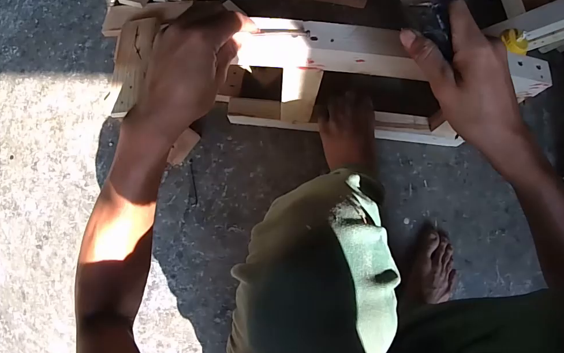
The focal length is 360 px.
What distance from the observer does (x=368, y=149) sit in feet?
1.829

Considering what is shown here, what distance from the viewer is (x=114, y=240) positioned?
299 mm

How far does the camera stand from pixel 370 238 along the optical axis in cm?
20.5

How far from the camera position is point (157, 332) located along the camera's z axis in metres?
0.570

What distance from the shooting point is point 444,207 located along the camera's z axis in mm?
624

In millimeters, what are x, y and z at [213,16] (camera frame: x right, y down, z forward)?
(-58, -136, 278)

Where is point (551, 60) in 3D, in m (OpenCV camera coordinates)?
(0.729, -0.283, 0.709)

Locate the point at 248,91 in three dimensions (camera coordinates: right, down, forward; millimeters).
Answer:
(-60, -154, 629)

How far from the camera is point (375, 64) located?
14.58 inches

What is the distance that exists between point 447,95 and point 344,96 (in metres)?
0.347

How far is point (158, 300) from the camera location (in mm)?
582

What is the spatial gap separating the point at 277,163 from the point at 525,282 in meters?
0.578

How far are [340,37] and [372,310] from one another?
0.916 ft

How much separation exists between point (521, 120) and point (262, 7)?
1.949 ft

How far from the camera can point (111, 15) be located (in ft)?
2.178

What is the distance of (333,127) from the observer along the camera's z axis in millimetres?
572
